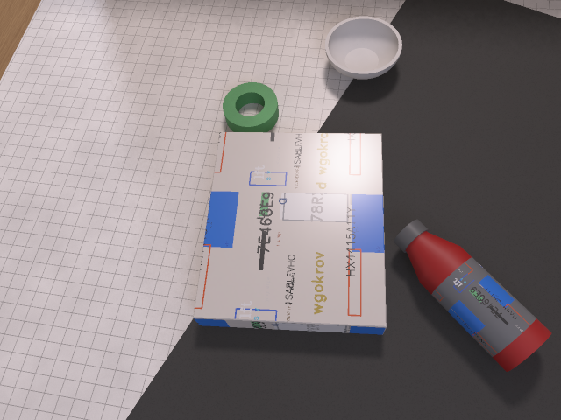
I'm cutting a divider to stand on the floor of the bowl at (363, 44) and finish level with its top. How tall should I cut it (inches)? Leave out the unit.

1.0

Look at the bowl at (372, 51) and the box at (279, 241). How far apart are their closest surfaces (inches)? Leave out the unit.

2.9

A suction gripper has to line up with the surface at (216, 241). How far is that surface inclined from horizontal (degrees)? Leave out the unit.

0

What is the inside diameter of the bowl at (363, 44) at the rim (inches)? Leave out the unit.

3.0

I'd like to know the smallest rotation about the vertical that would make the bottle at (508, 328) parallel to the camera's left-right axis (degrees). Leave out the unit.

52

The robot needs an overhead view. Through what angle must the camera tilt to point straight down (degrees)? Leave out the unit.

26

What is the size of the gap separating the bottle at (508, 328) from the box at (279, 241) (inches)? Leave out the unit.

0.4

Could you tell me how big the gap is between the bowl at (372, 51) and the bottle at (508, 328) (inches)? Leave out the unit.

6.8

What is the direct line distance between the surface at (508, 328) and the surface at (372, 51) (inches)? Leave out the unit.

13.4

